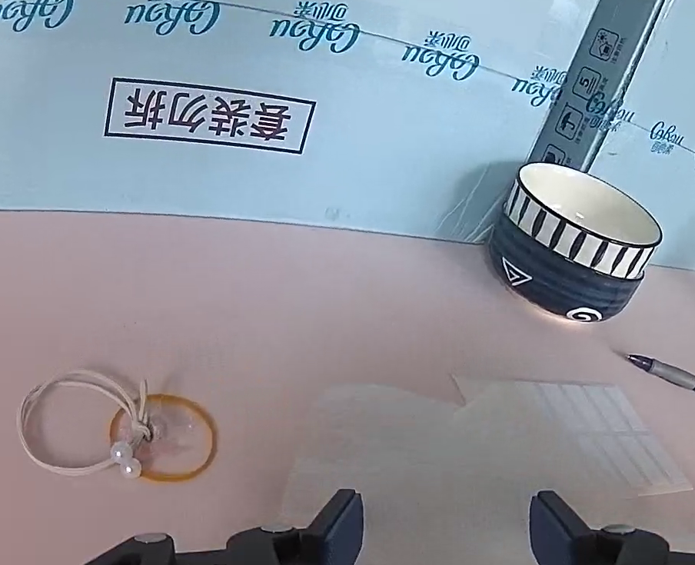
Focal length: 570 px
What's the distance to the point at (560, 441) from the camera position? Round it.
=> 26 centimetres
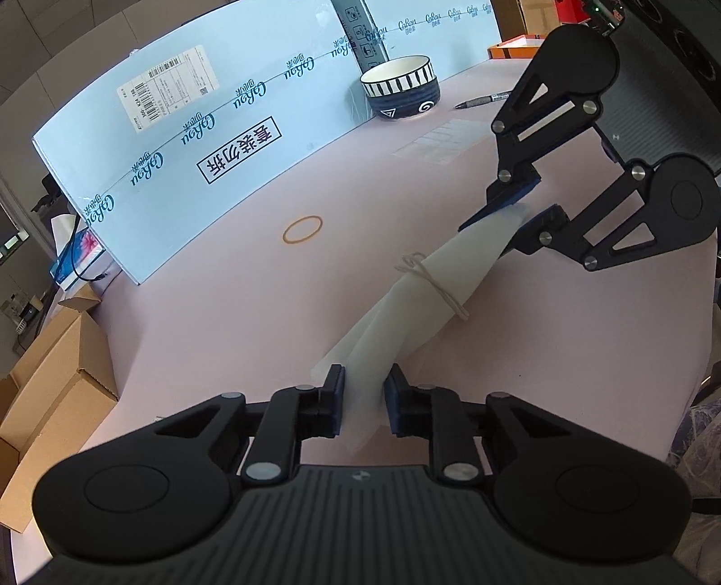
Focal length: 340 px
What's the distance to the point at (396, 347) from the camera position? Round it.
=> 15 centimetres
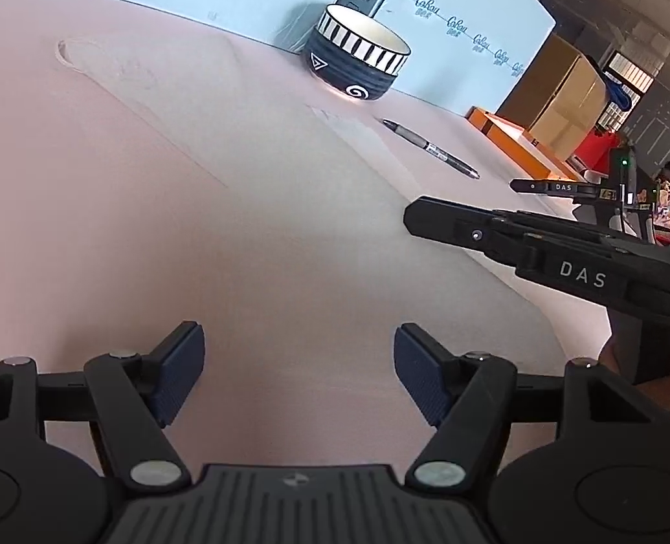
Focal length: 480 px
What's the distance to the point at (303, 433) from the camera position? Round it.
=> 17 centimetres
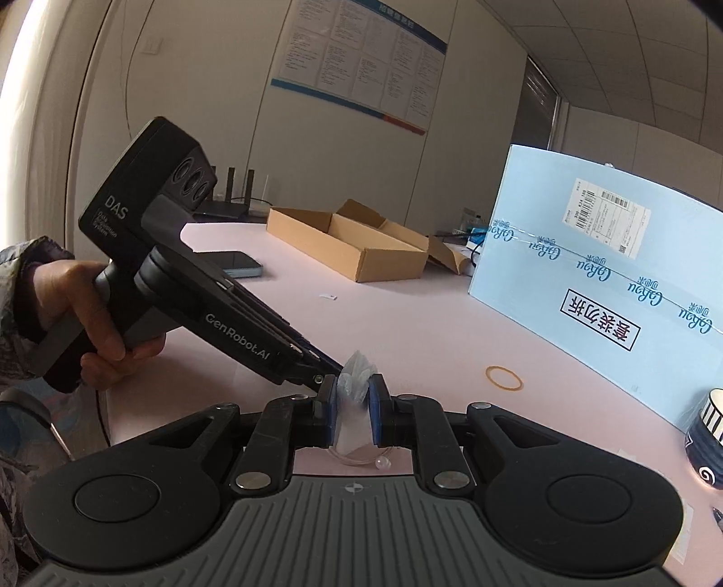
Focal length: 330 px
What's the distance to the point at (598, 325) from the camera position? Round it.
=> 38 centimetres
